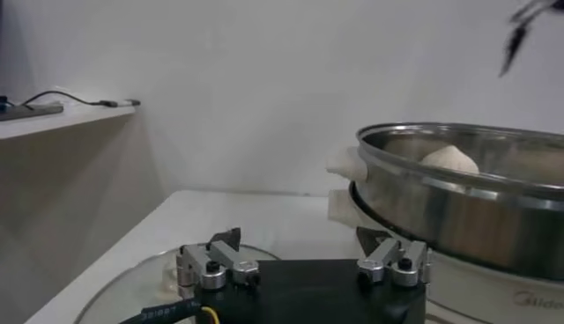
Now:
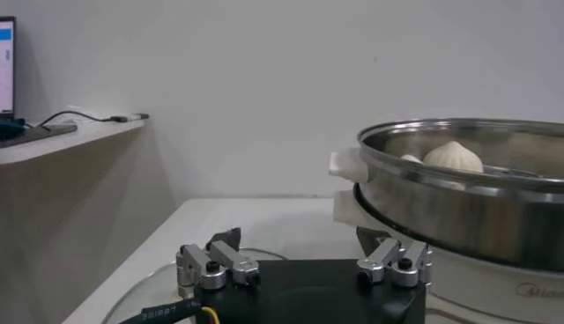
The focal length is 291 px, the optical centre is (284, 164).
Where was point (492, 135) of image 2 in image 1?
[489, 141]
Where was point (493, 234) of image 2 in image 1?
[493, 240]
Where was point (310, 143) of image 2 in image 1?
[305, 140]
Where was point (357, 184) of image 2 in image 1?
[353, 183]
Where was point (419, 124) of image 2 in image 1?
[419, 127]
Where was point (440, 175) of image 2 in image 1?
[440, 176]
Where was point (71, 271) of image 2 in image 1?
[50, 258]
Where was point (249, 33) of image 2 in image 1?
[250, 24]
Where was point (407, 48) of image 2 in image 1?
[408, 51]
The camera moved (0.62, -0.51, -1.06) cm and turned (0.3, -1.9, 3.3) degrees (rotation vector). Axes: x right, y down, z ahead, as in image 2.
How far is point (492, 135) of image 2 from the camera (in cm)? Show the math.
Match in image 1: (489, 141)
Lens distortion: small
Corrected for the turn = (489, 141) rotated by (-0.3, 1.9, -3.3) degrees = (502, 130)
Parallax in x = 502 - 492 = 10 px
Pixels from centre = 502 - 284 = 218 px
Depth = (focal length * move right - pixels from centre * move ahead) / parallax = (291 * 0.62 - 218 * (-1.06)) / 10 = (180.42 - (-231.08)) / 10 = 411.5 / 10 = 41.1 cm
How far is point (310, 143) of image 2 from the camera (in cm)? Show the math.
Match in image 1: (305, 140)
Lens distortion: small
Corrected for the turn = (305, 140) rotated by (-0.3, 1.9, -3.3) degrees = (313, 140)
Parallax in x = 313 - 310 = 3 px, too small to triangulate
Depth by eye ≈ 69.7 cm
